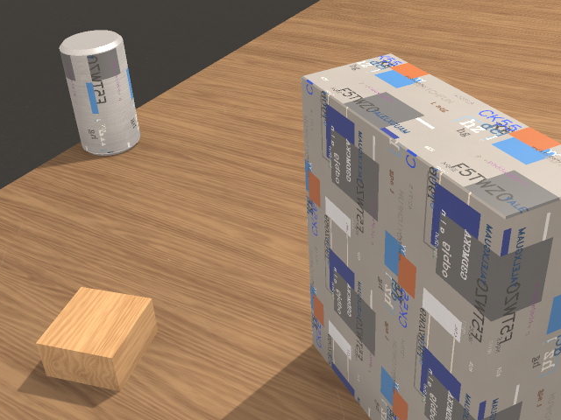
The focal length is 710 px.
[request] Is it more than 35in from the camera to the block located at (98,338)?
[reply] Nope.
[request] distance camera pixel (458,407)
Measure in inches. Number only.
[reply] 13.7
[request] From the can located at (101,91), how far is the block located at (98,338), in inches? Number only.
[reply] 13.0
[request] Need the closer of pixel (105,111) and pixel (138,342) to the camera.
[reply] pixel (138,342)
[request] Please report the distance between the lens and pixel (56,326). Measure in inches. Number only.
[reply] 19.6
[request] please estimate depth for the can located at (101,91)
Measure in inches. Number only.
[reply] 28.8
